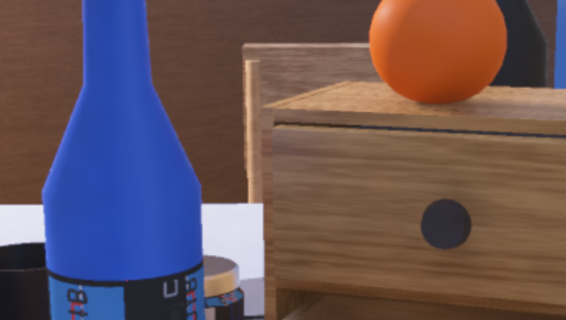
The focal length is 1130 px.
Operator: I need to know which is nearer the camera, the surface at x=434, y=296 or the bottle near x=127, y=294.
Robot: bottle near x=127, y=294
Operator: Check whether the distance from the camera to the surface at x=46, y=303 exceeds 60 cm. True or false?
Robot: True
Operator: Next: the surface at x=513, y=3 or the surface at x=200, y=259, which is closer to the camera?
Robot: surface at x=200, y=259
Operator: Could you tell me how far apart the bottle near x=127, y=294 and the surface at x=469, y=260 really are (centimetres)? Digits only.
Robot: 19.9
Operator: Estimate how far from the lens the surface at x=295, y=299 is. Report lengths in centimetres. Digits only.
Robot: 71.2
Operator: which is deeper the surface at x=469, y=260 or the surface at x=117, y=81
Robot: surface at x=469, y=260
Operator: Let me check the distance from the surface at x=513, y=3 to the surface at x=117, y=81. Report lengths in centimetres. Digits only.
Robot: 41.2
